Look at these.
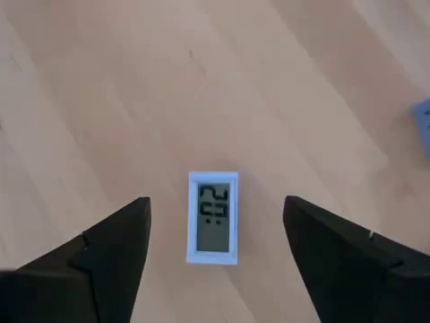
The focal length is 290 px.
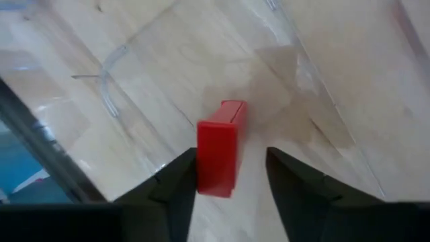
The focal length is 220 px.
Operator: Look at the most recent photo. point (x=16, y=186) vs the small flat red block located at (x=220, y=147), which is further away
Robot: point (x=16, y=186)
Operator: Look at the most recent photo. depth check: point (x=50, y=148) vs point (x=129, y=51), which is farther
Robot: point (x=50, y=148)
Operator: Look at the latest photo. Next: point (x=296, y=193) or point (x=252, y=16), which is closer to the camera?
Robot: point (x=296, y=193)
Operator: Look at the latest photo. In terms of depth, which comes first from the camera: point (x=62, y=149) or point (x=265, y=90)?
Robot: point (x=265, y=90)
